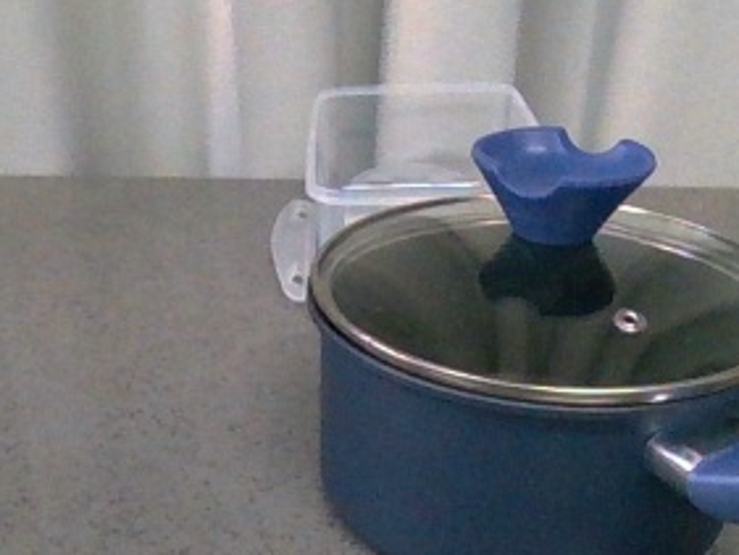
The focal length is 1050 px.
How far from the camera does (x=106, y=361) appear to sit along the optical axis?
1.667 feet

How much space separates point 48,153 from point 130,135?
2.39 inches

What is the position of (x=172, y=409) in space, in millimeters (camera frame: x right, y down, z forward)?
(-89, 59, 466)

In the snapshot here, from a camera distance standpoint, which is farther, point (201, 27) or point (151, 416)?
point (201, 27)

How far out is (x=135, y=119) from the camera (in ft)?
2.547

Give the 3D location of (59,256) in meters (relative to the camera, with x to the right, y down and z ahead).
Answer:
(-0.187, -0.012, 0.628)

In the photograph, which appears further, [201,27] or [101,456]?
[201,27]

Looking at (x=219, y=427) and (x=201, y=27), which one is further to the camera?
(x=201, y=27)

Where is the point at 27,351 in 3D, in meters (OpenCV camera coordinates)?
(-0.172, 0.037, 0.515)

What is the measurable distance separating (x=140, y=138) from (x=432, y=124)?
21.7 cm

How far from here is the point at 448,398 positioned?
1.044ft

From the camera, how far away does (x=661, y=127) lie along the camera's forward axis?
76.1 centimetres

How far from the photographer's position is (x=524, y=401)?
1.021 ft

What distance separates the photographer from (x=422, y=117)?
0.731m

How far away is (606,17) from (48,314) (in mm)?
431

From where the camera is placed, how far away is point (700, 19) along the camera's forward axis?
726 mm

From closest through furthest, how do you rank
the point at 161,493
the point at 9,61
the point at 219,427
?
the point at 161,493 < the point at 219,427 < the point at 9,61

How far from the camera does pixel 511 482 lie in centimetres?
32.7

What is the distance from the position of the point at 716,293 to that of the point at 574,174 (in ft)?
0.225

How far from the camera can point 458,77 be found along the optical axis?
730 millimetres

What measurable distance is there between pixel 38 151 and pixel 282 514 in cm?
45.8

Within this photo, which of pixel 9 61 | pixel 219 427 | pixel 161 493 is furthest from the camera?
pixel 9 61

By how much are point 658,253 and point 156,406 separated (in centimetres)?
22.5
